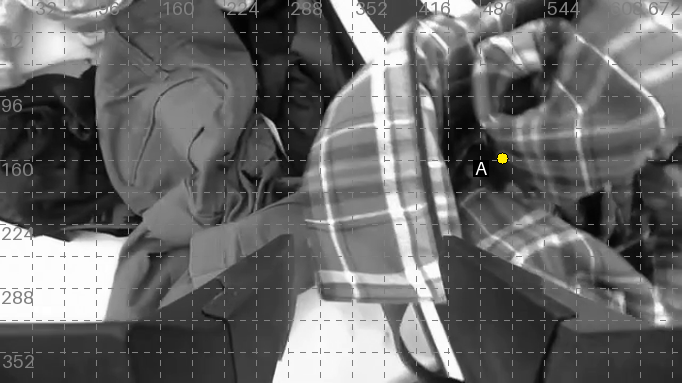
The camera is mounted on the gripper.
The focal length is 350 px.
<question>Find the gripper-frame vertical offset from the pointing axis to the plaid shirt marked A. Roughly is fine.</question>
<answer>Up: 0.01 m.</answer>
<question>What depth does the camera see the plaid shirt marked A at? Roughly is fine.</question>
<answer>0.17 m.</answer>
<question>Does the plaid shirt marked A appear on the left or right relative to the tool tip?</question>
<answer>Right.</answer>
